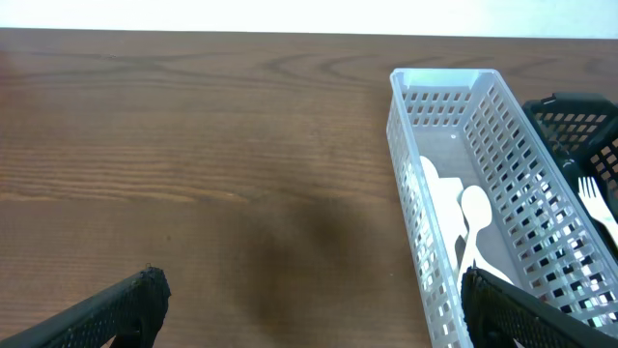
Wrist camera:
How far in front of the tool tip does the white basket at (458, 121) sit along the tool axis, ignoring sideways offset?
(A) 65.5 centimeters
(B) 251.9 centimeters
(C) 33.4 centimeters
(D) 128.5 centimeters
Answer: (C) 33.4 centimeters
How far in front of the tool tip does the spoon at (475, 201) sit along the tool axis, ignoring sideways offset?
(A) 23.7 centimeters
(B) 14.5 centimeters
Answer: (A) 23.7 centimeters
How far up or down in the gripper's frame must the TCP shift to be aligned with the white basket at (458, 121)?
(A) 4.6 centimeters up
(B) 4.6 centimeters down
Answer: (B) 4.6 centimeters down
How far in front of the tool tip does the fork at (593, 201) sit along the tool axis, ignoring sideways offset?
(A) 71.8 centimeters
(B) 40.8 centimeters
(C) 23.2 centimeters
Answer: (C) 23.2 centimeters
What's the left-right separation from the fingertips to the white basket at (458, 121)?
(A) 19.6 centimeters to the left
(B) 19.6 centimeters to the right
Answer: (B) 19.6 centimeters to the right
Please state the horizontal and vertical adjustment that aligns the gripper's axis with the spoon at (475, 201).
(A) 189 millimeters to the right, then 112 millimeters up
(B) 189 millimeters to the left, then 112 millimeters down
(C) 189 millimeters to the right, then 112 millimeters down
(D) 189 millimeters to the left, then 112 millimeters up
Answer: (C) 189 millimeters to the right, then 112 millimeters down
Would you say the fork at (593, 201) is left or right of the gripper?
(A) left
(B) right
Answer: (B) right
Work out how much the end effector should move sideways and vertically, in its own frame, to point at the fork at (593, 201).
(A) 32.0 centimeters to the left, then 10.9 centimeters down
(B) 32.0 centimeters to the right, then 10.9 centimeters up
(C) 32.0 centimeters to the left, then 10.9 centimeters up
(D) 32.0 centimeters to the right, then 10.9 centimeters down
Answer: (D) 32.0 centimeters to the right, then 10.9 centimeters down
